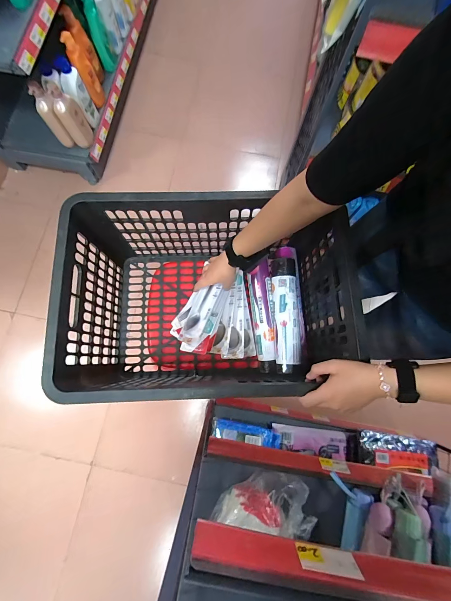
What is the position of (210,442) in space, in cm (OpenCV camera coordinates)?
(-3.3, 30.9, 58.4)

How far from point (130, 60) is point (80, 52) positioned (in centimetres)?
36.3

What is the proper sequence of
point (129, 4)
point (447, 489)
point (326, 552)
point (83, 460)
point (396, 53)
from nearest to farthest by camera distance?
point (326, 552)
point (396, 53)
point (447, 489)
point (83, 460)
point (129, 4)

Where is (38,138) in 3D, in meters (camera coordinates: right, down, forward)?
(-0.761, -0.661, 1.095)

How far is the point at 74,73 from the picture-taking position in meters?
1.00

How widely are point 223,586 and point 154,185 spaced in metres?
1.58

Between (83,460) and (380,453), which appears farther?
(83,460)

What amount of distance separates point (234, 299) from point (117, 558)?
1.16m

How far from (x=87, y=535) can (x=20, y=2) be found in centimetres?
182.7

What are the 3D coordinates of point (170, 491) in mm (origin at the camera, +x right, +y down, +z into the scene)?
(-210, 733, 1031)

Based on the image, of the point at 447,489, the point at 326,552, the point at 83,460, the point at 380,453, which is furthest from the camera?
the point at 83,460

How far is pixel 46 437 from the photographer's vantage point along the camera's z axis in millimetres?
1047

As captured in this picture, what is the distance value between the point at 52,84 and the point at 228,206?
95.3 cm

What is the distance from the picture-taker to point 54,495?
3.345 feet

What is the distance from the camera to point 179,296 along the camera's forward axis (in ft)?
2.27

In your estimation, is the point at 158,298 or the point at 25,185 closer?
the point at 158,298

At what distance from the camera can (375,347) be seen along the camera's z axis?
62.1cm

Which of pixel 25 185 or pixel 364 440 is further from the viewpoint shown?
pixel 25 185

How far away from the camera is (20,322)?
1167 millimetres

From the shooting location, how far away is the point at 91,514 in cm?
103.5

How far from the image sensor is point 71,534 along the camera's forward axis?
1.01 metres

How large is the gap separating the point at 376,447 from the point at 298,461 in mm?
461

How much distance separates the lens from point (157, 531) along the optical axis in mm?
1080
